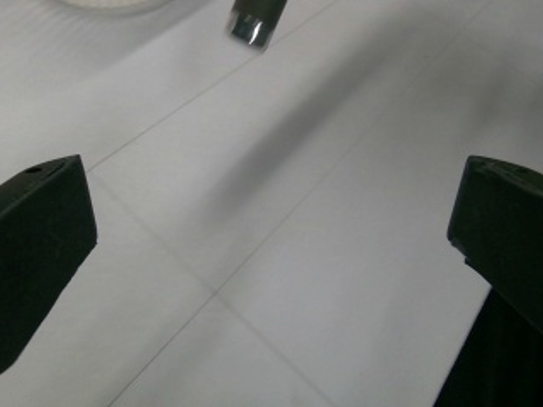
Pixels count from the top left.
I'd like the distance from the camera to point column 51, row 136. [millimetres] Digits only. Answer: 191
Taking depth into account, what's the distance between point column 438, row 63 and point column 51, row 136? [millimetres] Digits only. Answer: 279
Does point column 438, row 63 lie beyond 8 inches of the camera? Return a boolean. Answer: True
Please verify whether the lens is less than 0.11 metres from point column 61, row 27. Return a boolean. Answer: False
